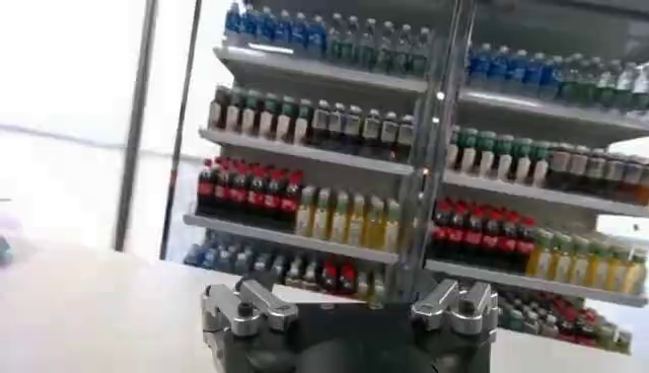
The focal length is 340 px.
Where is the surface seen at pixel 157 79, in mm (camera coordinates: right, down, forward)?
(-992, -659, 1968)

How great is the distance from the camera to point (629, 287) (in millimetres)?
1329

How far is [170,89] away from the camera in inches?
77.49

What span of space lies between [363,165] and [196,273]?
0.835 meters

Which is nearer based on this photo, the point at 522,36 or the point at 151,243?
the point at 522,36

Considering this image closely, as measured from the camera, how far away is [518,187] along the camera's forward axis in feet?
4.334

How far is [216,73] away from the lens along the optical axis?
1784mm

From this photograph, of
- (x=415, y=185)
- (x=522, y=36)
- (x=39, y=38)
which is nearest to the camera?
(x=415, y=185)

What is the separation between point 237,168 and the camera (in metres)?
1.417

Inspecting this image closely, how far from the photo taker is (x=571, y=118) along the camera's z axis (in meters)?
1.343

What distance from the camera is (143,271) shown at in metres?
0.605

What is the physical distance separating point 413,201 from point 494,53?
2.359 feet

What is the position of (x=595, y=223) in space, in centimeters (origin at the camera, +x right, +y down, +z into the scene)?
(134.3, 16.2, 164.8)

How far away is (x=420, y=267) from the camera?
1251 millimetres

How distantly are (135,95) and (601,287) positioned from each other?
2.488 meters

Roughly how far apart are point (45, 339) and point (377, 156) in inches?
46.38

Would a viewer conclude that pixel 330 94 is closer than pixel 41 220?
Yes

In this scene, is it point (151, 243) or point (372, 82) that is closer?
point (372, 82)

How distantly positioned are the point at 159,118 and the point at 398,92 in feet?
4.592

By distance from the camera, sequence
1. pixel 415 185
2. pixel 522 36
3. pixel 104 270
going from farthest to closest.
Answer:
1. pixel 522 36
2. pixel 415 185
3. pixel 104 270

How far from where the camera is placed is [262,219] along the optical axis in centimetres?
138.3

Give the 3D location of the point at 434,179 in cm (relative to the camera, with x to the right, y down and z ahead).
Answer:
(40.3, -4.1, 123.5)

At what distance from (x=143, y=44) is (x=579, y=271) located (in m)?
2.461
